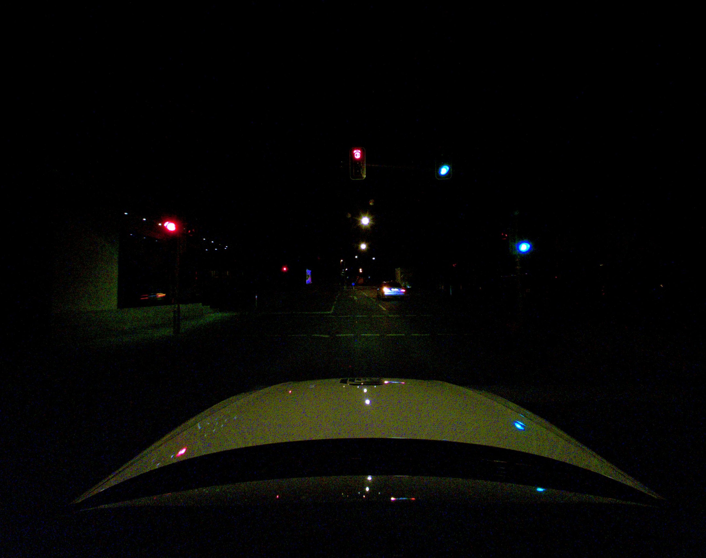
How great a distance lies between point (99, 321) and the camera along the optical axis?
6799mm

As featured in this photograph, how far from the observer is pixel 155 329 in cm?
798

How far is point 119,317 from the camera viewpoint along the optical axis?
7375mm

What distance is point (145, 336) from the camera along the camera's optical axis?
23.0 ft

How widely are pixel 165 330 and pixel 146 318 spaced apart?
1.07m

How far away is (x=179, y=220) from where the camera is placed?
30.8ft

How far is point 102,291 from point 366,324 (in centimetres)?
743

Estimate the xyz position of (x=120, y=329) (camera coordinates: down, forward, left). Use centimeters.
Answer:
(143, 739, 665)

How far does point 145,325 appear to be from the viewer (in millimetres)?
8239

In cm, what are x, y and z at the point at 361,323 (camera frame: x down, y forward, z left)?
(160, 939, -12)

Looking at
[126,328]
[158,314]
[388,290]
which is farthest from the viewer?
[388,290]

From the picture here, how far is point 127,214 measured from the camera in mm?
6615

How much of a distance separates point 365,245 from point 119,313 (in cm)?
4277

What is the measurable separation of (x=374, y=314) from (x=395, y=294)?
24.1 feet

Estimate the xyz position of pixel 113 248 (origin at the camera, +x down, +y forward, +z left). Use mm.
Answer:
(-785, 7263, 6720)

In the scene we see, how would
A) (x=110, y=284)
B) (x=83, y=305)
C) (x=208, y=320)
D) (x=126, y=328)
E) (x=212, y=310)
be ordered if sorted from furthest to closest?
(x=212, y=310) → (x=208, y=320) → (x=126, y=328) → (x=110, y=284) → (x=83, y=305)

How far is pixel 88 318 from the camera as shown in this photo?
21.4 ft

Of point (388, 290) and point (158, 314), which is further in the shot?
point (388, 290)

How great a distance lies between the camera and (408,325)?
28.5 ft

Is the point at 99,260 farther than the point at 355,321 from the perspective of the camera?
No

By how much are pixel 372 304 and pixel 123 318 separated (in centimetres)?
1190

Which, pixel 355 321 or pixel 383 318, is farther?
pixel 383 318

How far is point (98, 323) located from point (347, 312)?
8.61 m
